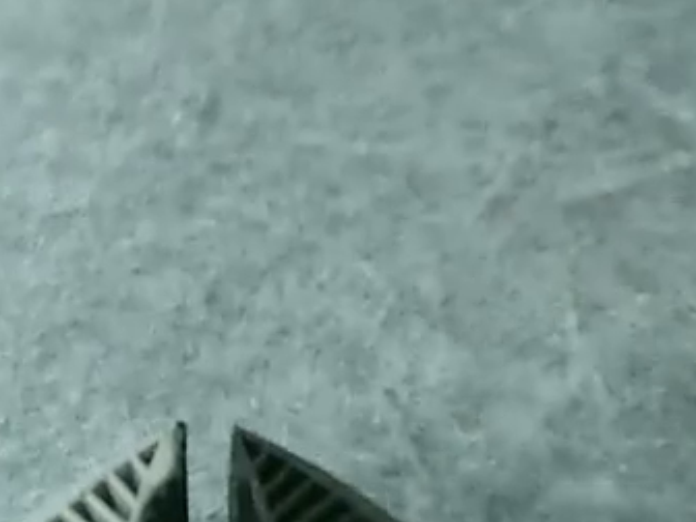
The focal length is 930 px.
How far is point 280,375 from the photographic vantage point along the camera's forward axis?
19.9cm

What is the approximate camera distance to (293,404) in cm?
19.6

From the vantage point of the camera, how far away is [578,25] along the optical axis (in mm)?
238

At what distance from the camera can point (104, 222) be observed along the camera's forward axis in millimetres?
222

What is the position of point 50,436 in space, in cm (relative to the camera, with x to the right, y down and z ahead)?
(-6.4, 3.8, 19.7)

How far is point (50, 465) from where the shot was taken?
0.19 m

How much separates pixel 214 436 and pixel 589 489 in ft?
0.25

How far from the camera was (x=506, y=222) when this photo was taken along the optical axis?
0.21 m

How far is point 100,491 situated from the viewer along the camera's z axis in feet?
0.36

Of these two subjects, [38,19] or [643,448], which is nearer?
[643,448]

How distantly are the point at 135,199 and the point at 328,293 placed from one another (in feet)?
0.18

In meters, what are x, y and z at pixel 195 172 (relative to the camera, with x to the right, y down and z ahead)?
(-0.037, -0.022, 0.227)

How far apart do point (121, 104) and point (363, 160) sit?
0.07 metres

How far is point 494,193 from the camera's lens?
217 millimetres

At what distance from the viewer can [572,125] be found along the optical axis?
22.4 centimetres

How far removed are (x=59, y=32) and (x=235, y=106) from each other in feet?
0.19

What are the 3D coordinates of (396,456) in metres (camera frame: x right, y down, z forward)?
(0.010, 0.040, 0.189)

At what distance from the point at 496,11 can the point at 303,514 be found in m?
0.17

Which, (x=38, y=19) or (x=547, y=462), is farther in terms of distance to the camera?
(x=38, y=19)
